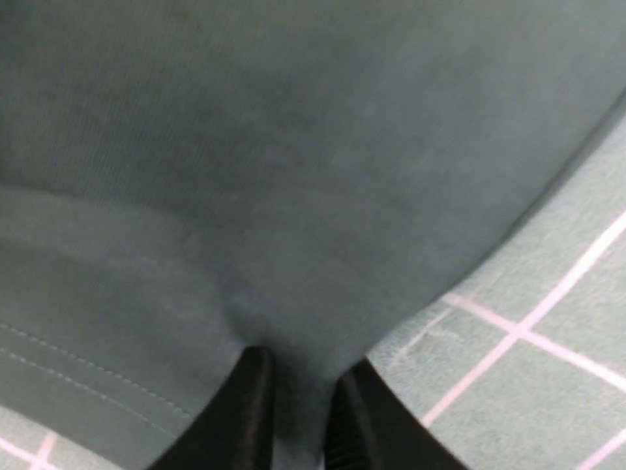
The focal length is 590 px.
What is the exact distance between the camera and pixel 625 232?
109 mm

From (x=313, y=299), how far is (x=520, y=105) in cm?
4.9

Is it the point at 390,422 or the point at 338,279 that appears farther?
the point at 338,279

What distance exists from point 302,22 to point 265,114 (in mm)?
16

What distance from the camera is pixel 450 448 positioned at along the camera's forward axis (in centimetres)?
13.7

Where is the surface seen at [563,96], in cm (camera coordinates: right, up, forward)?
(4.0, 2.2, 9.6)

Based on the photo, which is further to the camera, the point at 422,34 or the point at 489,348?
the point at 489,348

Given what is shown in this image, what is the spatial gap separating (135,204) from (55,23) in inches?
1.27

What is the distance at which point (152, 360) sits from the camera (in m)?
0.122

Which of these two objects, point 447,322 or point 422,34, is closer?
point 422,34

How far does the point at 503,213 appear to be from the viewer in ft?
0.345

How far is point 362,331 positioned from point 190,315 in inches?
1.34

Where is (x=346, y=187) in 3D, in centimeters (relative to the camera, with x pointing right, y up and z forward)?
(0.6, 0.8, 10.5)

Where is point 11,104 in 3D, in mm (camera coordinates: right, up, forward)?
(-50, 22, 97)

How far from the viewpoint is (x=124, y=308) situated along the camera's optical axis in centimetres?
11.5

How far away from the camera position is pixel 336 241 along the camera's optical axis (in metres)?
0.109

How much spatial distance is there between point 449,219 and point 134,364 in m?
0.071

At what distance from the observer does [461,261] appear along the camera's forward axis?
0.110 meters

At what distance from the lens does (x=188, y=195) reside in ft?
0.346

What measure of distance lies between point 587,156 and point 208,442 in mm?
76

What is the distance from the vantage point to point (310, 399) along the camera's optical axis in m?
0.115
